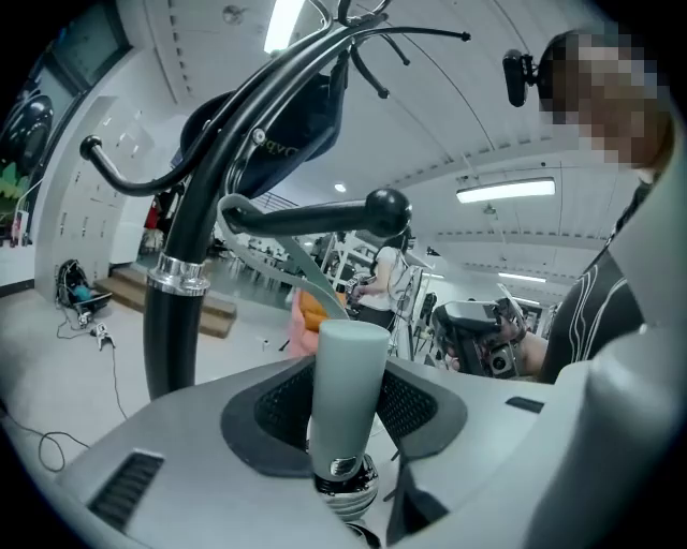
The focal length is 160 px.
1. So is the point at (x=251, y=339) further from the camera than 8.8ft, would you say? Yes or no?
No.
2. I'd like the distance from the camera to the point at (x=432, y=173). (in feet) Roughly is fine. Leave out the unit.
6
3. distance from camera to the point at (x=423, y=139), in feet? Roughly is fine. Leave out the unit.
5
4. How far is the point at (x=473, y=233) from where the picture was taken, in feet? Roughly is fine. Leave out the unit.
9
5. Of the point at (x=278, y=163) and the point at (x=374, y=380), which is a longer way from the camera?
point at (x=278, y=163)
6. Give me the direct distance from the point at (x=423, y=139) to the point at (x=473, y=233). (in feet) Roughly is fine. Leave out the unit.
7
